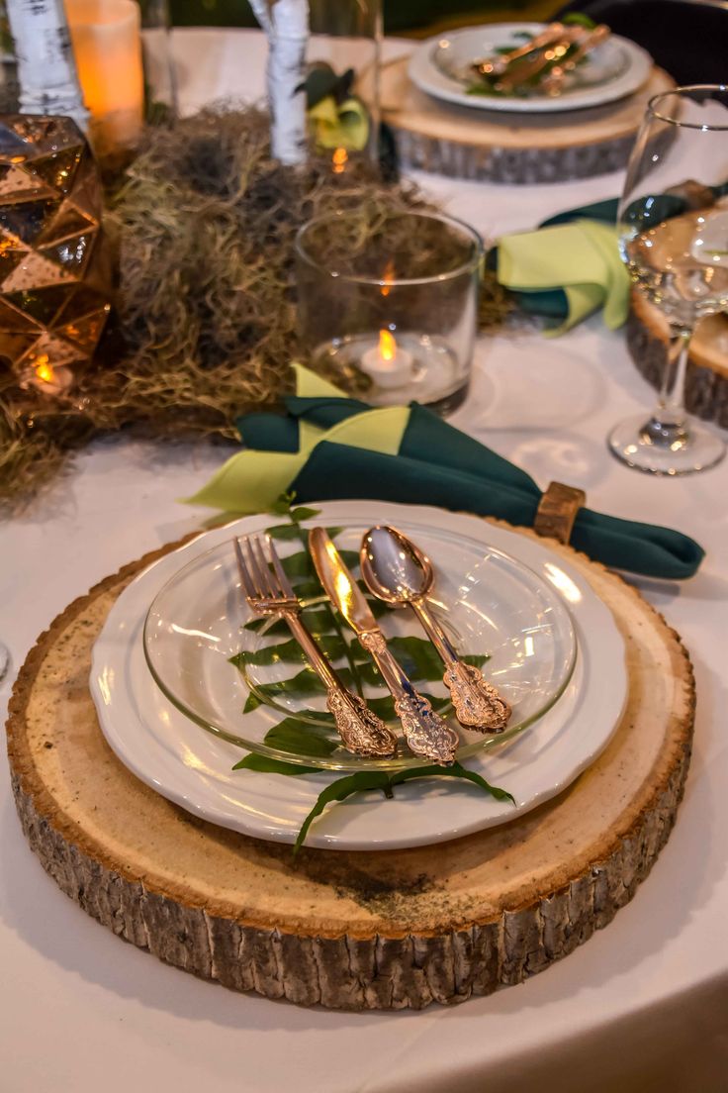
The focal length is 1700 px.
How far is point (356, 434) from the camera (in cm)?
107.9
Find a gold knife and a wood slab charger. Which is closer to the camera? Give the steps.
Gold knife: pixel (375, 644), depth ≈ 87.2 cm
Wood slab charger: pixel (346, 893), depth ≈ 77.5 cm
Depths: 77.5 < 87.2
Closer to the camera: wood slab charger
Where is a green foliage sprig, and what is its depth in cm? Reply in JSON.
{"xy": [352, 678], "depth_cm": 86.5}
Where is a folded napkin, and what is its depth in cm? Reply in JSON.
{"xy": [410, 474], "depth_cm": 103.6}
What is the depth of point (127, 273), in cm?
118.3
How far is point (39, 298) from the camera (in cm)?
109.3
